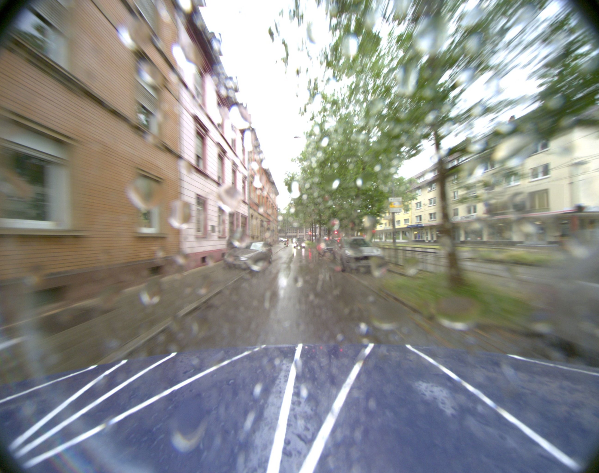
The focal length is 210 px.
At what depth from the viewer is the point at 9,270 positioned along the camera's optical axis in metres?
3.47

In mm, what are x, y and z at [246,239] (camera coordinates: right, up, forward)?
(-5148, -63, 20043)

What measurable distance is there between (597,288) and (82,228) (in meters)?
7.72

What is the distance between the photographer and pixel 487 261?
11895 mm

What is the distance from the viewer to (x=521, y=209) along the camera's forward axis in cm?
2369

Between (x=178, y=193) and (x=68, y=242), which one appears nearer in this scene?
(x=68, y=242)

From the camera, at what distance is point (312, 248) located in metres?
32.4

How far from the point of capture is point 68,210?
4381 mm

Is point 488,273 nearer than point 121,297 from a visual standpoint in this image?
No

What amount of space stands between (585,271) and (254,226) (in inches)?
891

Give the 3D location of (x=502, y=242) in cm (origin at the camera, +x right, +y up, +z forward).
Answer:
(2486, -40, 2586)

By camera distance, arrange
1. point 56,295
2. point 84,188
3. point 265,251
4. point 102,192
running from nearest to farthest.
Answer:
point 56,295 < point 84,188 < point 102,192 < point 265,251

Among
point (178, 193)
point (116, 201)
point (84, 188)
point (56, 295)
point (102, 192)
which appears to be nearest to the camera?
point (56, 295)

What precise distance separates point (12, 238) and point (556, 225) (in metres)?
37.0

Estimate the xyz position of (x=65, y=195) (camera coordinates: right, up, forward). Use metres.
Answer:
(-4.85, 0.89, 4.33)

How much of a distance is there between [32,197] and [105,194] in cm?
115

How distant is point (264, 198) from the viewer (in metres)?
30.9

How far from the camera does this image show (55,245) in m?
4.13

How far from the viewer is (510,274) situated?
324 inches

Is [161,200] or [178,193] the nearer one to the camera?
[161,200]

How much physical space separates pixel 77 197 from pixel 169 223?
3267 millimetres

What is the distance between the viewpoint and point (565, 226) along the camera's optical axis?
23796mm

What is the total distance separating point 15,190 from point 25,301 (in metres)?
2.26
